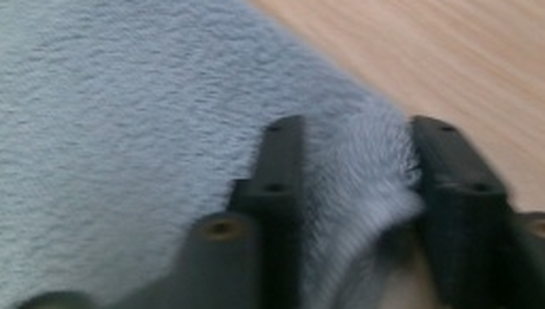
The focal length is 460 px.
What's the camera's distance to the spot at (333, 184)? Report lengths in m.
0.096 m
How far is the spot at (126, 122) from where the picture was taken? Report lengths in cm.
12.6 cm
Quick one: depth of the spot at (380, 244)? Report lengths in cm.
9.0 cm
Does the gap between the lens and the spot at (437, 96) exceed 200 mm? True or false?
false
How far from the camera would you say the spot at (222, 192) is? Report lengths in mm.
103 mm
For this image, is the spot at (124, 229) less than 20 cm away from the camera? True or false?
true
